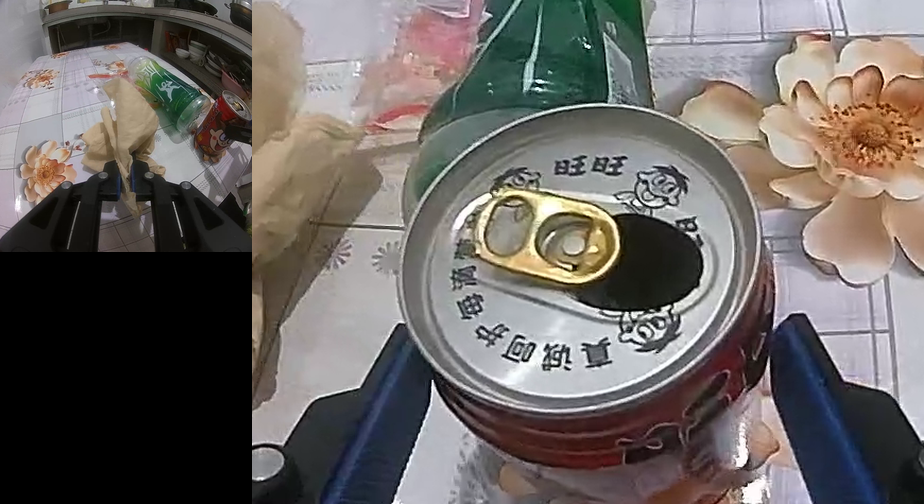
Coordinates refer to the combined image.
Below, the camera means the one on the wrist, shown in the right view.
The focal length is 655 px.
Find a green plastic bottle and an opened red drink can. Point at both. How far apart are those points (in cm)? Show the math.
Green plastic bottle: pixel (562, 14), depth ~ 18.5 cm
Opened red drink can: pixel (594, 290), depth ~ 9.5 cm
Offset across the image ~ 6.4 cm
Depth offset = 18.5 - 9.5 = 9.0 cm
Total distance = sqrt(offset across the image**2 + depth offset**2) = sqrt(6.4**2 + 9.0**2) = 11.0 cm
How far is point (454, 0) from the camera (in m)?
0.314
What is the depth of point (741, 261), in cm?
9.5
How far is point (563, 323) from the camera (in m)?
0.093
